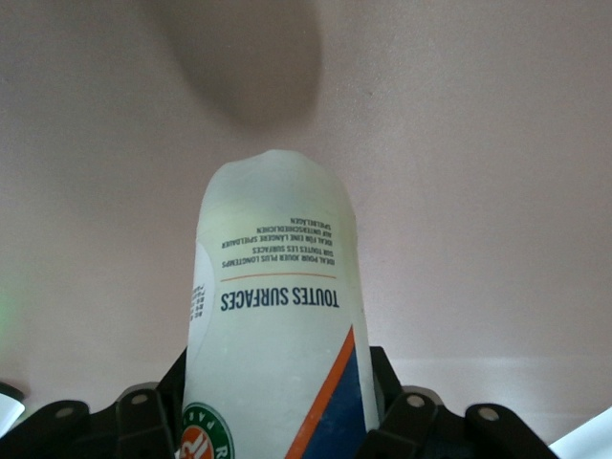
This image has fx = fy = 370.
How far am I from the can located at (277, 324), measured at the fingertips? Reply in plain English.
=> Distance from the claw tips to the can located at (277, 324) is estimated at 57 millimetres.
